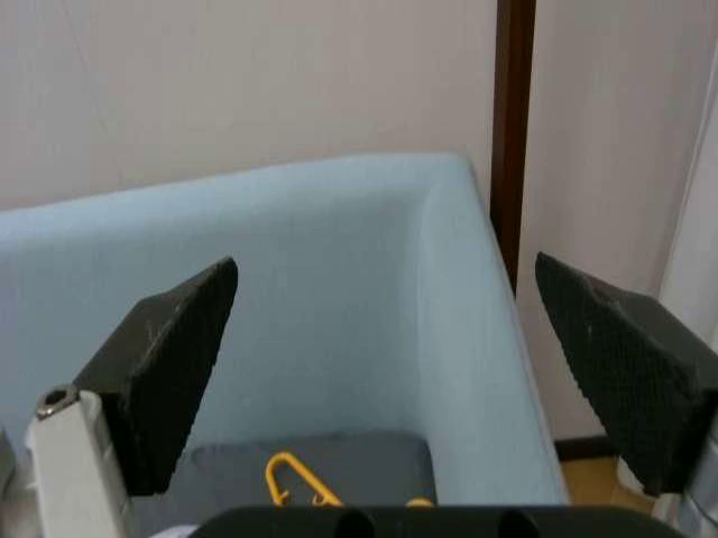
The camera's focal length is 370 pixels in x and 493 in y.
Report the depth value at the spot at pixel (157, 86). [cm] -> Looks like 65.9 centimeters.
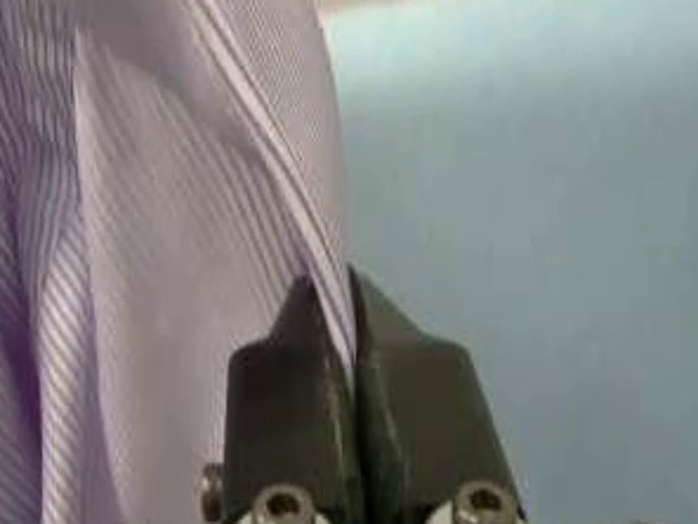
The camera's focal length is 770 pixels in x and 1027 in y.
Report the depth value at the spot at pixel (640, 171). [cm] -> Looks like 44.0 centimeters.
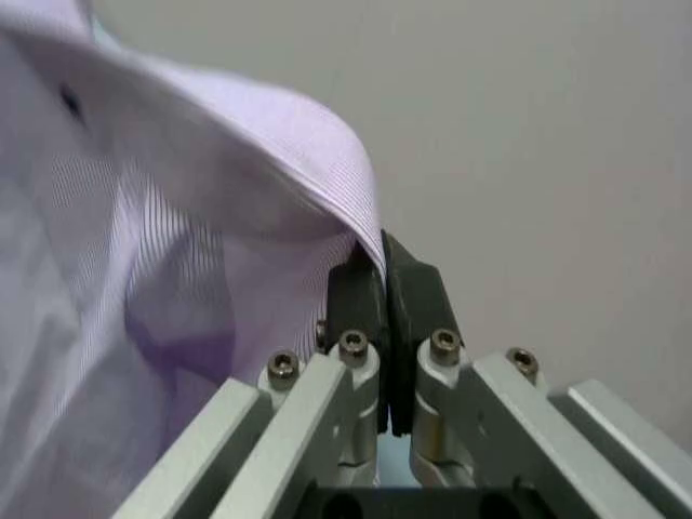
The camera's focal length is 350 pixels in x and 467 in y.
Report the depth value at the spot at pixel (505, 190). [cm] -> Looks like 59.6 centimeters.
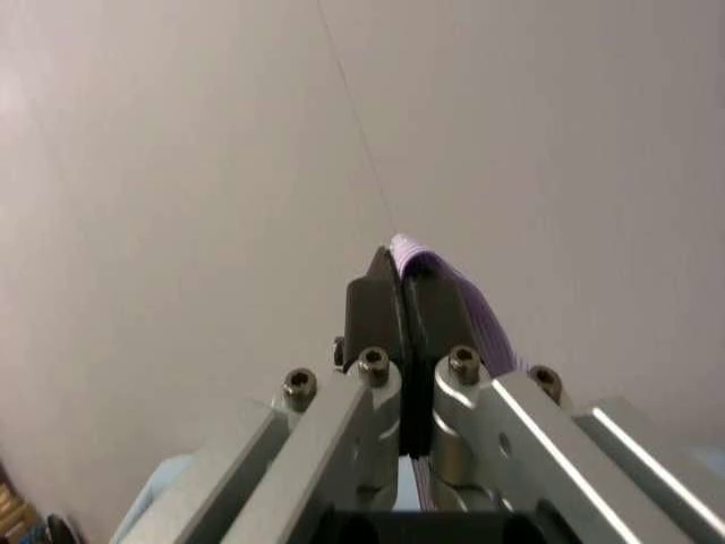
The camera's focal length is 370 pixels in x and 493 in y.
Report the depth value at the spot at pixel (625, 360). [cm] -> Looks like 48.2 centimeters.
